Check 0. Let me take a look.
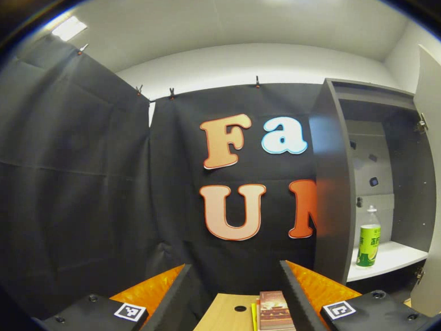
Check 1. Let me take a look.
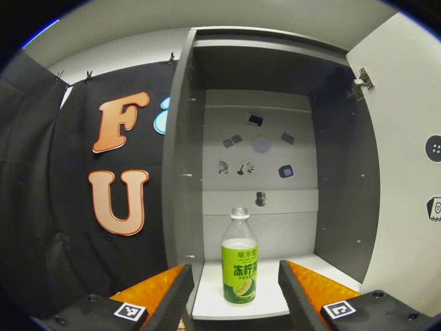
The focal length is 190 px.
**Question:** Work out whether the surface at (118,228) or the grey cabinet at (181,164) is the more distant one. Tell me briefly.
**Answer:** The surface at (118,228) is the farther one.

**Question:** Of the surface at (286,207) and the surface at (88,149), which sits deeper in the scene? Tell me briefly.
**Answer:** That's the surface at (88,149).

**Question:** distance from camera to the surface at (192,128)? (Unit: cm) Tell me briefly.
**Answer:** Close to 36.4 cm.

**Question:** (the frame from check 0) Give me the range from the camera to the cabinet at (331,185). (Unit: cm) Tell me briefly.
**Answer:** Estimated at 47.4 cm.

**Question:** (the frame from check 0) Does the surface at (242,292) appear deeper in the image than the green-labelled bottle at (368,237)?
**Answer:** Yes.

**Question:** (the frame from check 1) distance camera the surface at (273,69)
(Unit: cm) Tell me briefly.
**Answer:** Depth: 40.6 cm.

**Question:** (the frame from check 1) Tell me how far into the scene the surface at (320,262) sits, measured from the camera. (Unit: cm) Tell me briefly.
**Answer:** I'd say 39.5 cm.

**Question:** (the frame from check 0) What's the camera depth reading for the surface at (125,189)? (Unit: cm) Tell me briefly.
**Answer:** Close to 75.5 cm.

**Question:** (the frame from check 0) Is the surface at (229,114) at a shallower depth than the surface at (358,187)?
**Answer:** No.

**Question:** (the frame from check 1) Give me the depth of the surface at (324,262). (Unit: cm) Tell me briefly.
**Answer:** Close to 39.0 cm.

